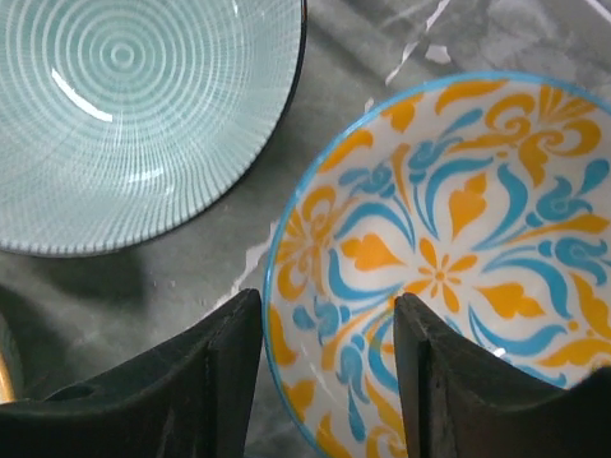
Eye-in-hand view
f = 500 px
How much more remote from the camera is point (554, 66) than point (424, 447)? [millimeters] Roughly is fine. 85 millimetres.
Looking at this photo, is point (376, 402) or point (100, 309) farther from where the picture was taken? Point (100, 309).
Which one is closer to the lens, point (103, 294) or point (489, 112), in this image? Point (489, 112).
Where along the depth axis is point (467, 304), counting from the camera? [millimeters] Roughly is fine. 175 millimetres.
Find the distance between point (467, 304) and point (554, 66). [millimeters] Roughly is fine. 93 millimetres.
